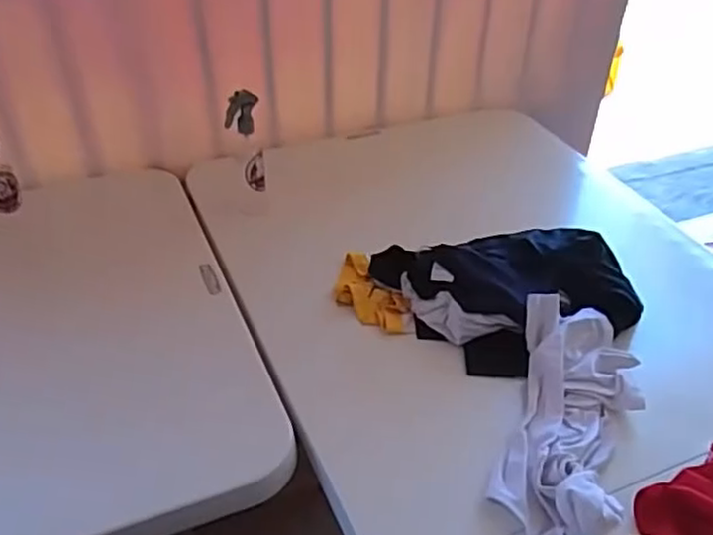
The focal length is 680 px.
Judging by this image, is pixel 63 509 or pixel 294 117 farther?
pixel 63 509

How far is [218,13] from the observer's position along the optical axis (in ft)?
4.012

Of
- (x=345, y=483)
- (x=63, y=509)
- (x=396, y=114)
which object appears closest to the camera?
(x=345, y=483)

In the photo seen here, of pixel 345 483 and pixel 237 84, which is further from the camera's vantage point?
pixel 237 84

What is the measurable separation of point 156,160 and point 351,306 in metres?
0.540

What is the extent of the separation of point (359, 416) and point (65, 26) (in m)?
0.768

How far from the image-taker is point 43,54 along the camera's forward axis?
1.118 m

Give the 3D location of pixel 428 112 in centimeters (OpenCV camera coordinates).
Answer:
(15.5, -33.0, 149.3)

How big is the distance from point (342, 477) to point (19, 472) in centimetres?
129.7

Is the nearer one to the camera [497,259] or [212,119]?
[497,259]

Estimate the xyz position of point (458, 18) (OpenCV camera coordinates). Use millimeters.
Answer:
(207, -498, 1409)

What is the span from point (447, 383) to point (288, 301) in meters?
0.264

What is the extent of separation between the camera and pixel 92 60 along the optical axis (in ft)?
3.804

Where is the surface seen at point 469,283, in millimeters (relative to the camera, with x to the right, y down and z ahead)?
(155, 24, 928)

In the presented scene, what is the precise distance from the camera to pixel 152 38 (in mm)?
1192

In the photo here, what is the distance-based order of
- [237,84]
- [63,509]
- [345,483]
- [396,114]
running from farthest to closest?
[63,509] → [396,114] → [237,84] → [345,483]

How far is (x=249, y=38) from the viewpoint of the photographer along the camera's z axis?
49.99 inches

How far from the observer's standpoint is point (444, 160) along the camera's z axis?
1.552 m

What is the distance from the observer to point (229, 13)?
1.230 m

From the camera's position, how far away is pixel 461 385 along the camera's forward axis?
90.5cm

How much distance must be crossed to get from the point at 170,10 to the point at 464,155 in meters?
0.701

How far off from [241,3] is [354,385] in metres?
0.721

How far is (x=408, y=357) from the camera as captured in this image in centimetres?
93.2
